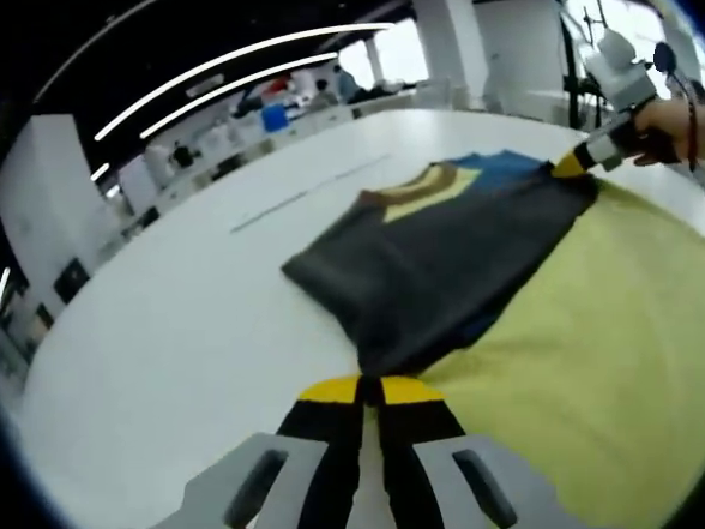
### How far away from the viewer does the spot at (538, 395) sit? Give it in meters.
Measured from the camera, the spot at (538, 395) is 0.081 m away.

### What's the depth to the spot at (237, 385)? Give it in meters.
The spot at (237, 385) sits 0.137 m from the camera.

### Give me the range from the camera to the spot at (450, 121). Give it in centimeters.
The depth of the spot at (450, 121) is 55.3 cm.

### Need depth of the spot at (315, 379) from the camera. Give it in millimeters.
In this image, the depth of the spot at (315, 379) is roughly 129 mm.

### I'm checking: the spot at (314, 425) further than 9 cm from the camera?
No

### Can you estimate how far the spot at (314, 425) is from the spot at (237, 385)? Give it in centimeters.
distance from the spot at (237, 385) to the spot at (314, 425) is roughly 9.3 cm

